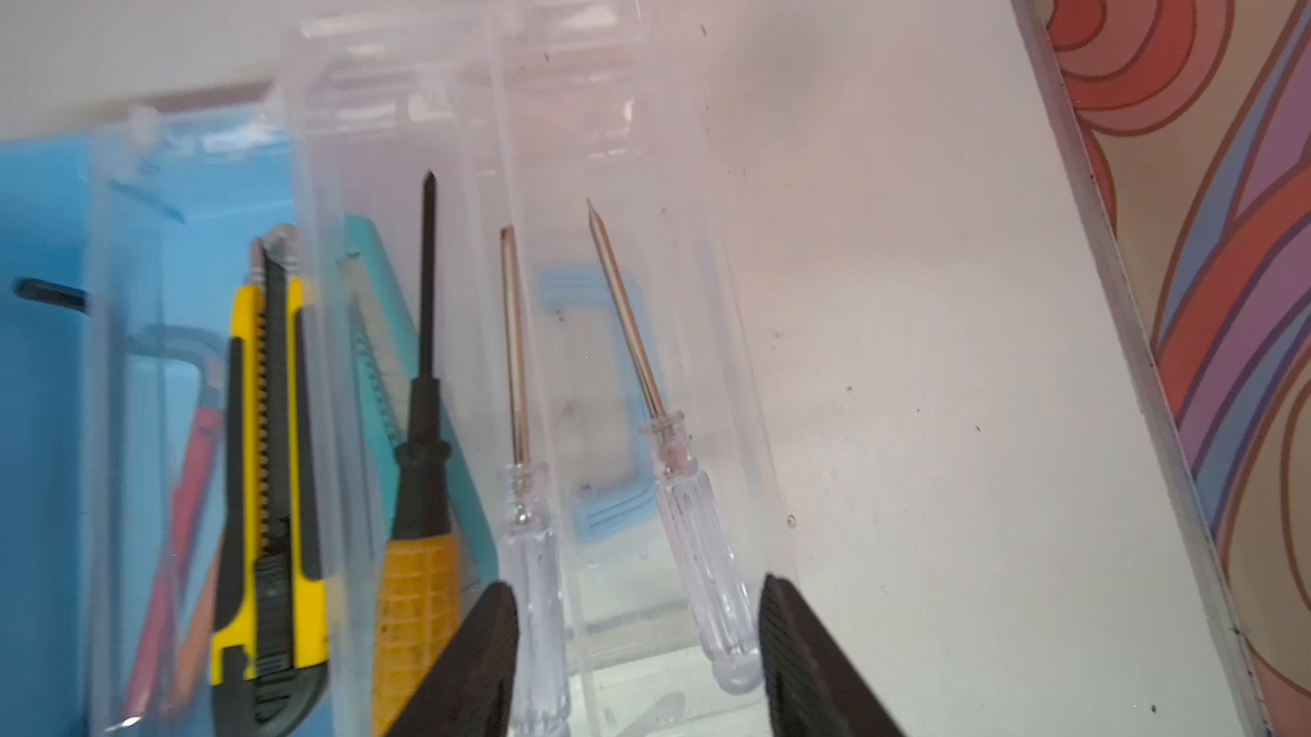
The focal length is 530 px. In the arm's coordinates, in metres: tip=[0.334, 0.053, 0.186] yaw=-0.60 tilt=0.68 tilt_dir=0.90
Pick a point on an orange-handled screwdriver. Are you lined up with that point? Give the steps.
Orange-handled screwdriver: pixel (415, 601)
Spot straight below the gripper: (605, 493)
Error right in the image ≈ -0.053 m
Error up in the image ≈ -0.012 m
Image right, in the arm's axes = (cos(yaw), sin(yaw)) = (cos(-0.60), sin(-0.60)) = (0.825, -0.565)
Image up, in the arm's axes = (-sin(yaw), cos(yaw)) = (0.565, 0.825)
Move = error right * image right + error up * image up = -0.053 * (0.825, -0.565) + (-0.012) * (0.565, 0.825) = (-0.051, 0.020) m
New position = tip + move = (0.334, 0.053) + (-0.051, 0.020) = (0.283, 0.073) m
Length of the move = sqrt((-0.051)^2 + 0.020^2) = 0.055 m
Lined up (within 0.02 m)? 0.055 >= 0.02, so no
